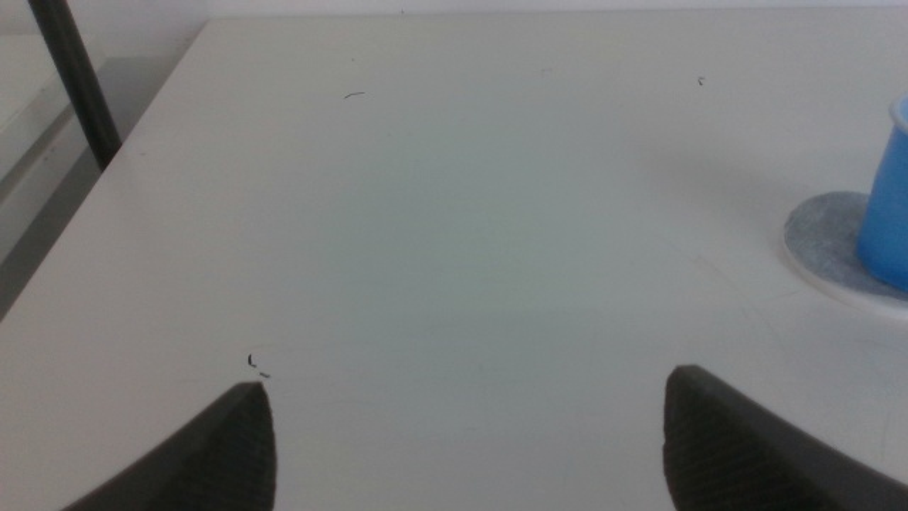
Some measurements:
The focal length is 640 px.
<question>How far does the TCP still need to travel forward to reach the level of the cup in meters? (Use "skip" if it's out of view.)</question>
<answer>0.172 metres</answer>
